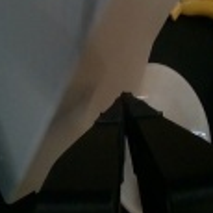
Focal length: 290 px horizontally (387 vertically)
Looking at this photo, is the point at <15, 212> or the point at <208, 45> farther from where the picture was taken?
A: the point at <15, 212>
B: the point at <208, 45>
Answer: B
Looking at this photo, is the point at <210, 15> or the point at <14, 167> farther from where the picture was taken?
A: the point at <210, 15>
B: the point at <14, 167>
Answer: A
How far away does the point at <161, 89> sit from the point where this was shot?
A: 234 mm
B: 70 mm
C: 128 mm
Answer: A
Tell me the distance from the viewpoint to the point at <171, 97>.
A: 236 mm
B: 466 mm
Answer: A
